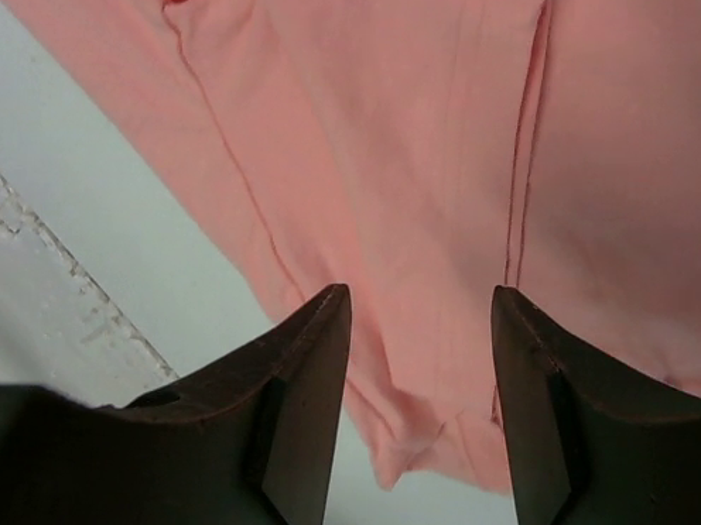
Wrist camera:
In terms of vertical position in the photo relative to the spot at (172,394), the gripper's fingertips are further up.
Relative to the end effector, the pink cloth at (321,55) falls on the left.
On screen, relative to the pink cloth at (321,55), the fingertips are lower.
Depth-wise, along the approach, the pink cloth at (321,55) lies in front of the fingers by 94 millimeters.
